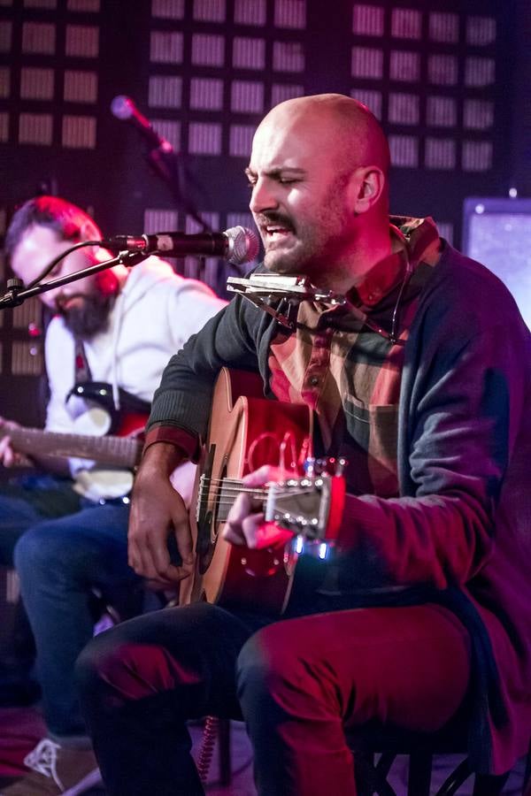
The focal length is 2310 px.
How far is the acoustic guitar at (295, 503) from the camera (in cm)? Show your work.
Opposite edges: (257, 375), (221, 605)
Real span across the line of sight ≈ 32.5 cm
Span in pixels = √((257 - 221)² + (605 - 375)²) = 233 px
Depth = focal length · real span / span in pixels = 2310 · 32.5 / 233 = 322.2 cm
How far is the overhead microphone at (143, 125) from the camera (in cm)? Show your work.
Opposite edges: (114, 98), (168, 152)
Real span across the line of sight ≈ 14.4 cm
Span in pixels = √((168 - 114)² + (152 - 98)²) = 76 px
Depth = focal length · real span / span in pixels = 2310 · 14.4 / 76 = 437.7 cm
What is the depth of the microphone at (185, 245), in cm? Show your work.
Opposite edges: (100, 246), (254, 233)
Real span across the line of sight ≈ 21.7 cm
Span in pixels = √((254 - 100)² + (246 - 233)²) = 155 px
Depth = focal length · real span / span in pixels = 2310 · 21.7 / 155 = 323.4 cm
